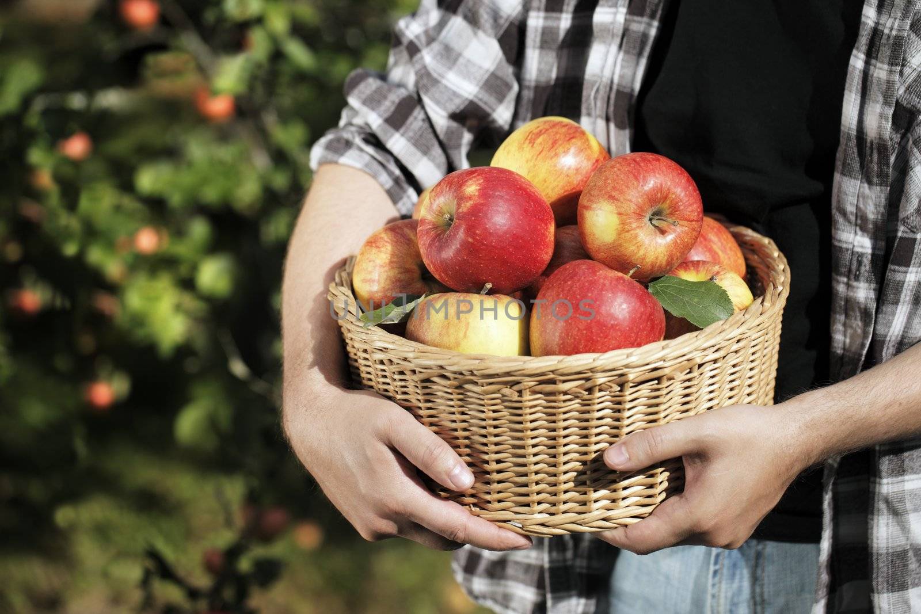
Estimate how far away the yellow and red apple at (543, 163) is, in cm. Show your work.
Opposite edges: (498, 148), (576, 219)
Real size: about 17.9 cm
Size in pixels = sqrt((576 - 498)^2 + (219 - 148)^2) = 105 px
Focal length: about 740 px
Depth = focal length * real size / size in pixels = 740 * 17.9 / 105 = 126.2 cm
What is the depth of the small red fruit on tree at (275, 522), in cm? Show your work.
Opposite edges: (271, 507), (271, 539)
Real size: about 10.3 cm
Size in pixels = 539 - 507 = 32 px
Depth = focal length * real size / size in pixels = 740 * 10.3 / 32 = 238.2 cm
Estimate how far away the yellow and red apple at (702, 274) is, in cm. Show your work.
Opposite edges: (665, 338), (748, 284)
Real size: about 15.5 cm
Size in pixels = sqrt((748 - 665)^2 + (338 - 284)^2) = 99 px
Depth = focal length * real size / size in pixels = 740 * 15.5 / 99 = 115.9 cm
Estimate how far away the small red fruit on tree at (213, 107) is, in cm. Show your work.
Opposite edges: (195, 104), (235, 104)
Real size: about 12.4 cm
Size in pixels = 235 - 195 = 40 px
Depth = focal length * real size / size in pixels = 740 * 12.4 / 40 = 229.4 cm
